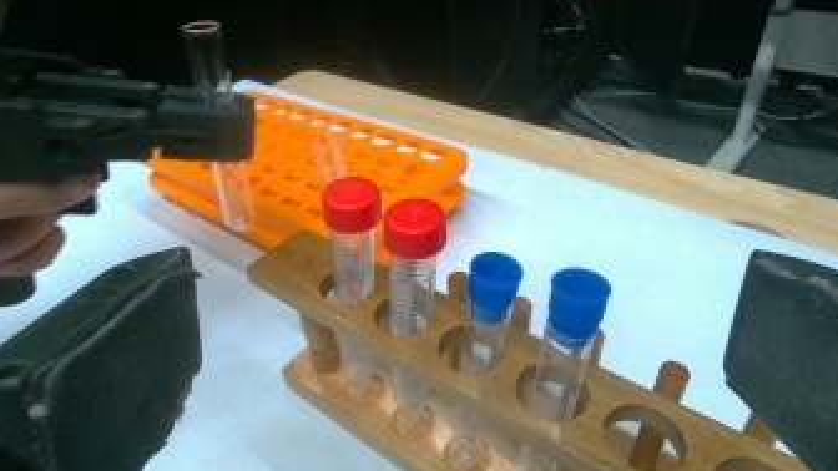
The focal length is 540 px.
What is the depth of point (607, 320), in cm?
30.5
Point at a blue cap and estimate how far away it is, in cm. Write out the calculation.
Location: (579, 290)
Opposite edges: (579, 270), (579, 345)
Apparent size = 345 - 270 = 75 px
Actual size ~ 2.2 cm
Depth = focal length * actual size / apparent size = 540 * 2.2 / 75 = 15.8 cm
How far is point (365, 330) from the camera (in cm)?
20.0
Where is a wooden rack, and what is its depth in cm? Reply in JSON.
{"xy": [679, 452], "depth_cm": 15.6}
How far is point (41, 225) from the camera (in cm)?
24.0
